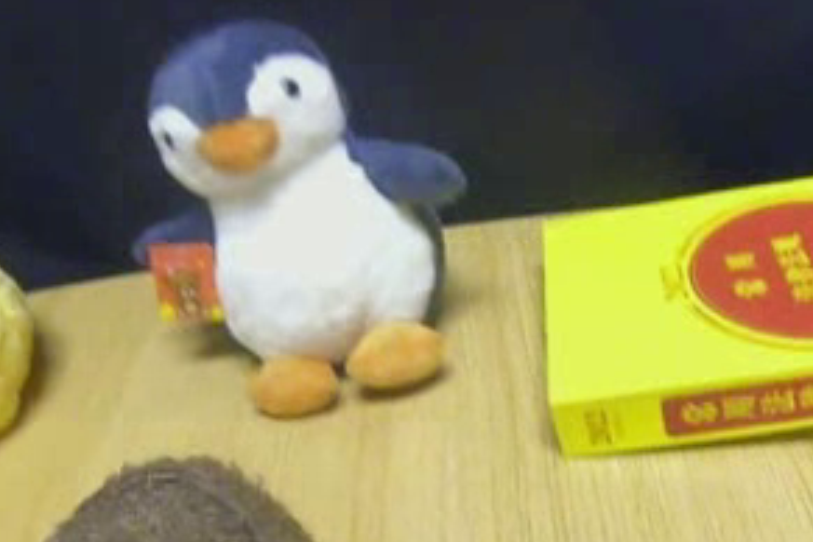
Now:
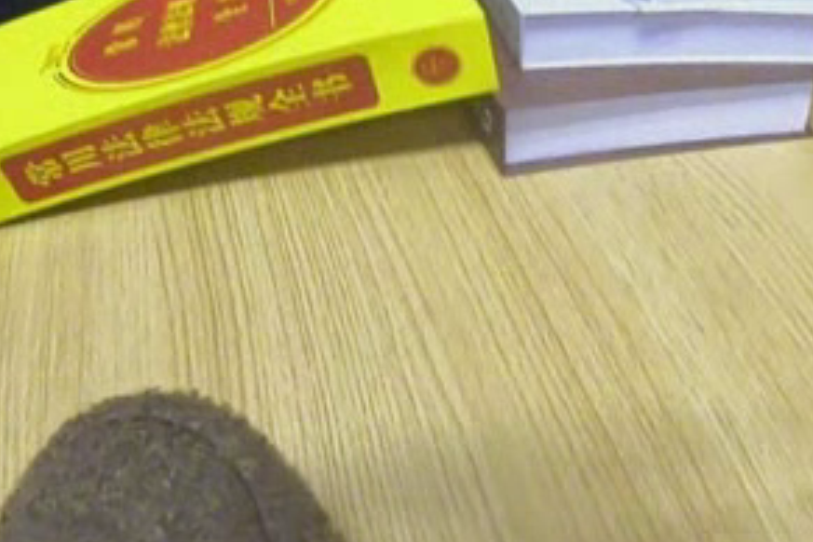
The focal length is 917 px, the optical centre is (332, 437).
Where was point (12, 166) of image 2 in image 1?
[673, 404]
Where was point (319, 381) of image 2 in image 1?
out of view
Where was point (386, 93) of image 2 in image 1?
out of view
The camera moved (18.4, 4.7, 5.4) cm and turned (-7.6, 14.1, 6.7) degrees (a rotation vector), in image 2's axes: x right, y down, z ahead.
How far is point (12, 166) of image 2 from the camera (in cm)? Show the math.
In image 1: (673, 404)
Lens distortion: too large to triangulate
Estimated depth ≈ 35.6 cm
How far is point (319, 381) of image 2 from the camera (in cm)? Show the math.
In image 1: out of view, so can't triangulate
Estimated depth ≈ 29.4 cm
